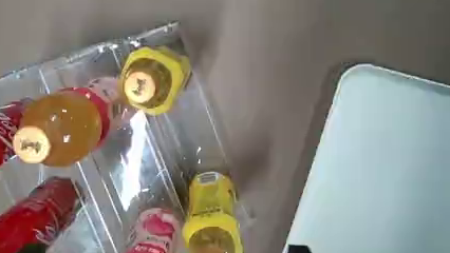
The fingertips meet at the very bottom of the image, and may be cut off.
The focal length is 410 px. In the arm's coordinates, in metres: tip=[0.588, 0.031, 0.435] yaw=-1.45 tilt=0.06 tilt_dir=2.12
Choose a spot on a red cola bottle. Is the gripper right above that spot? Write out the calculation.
Red cola bottle: at (44, 213)
Where the gripper would land: (205, 108)
Gap right in the image ≈ -0.149 m
Gap up in the image ≈ -0.078 m
Image right, in the arm's axes = (cos(yaw), sin(yaw)) = (cos(-1.45), sin(-1.45)) = (0.121, -0.993)
Image up, in the arm's axes = (-sin(yaw), cos(yaw)) = (0.993, 0.121)
Move = gap right · image right + gap up · image up = -0.149 · (0.121, -0.993) + (-0.078) · (0.993, 0.121) = (-0.095, 0.139) m
New position = tip + move = (0.588, 0.031) + (-0.095, 0.139) = (0.493, 0.170) m
Length of the move = √((-0.095)² + 0.139²) = 0.168 m
Lined up (within 0.02 m)? 0.168 ≥ 0.02, so no
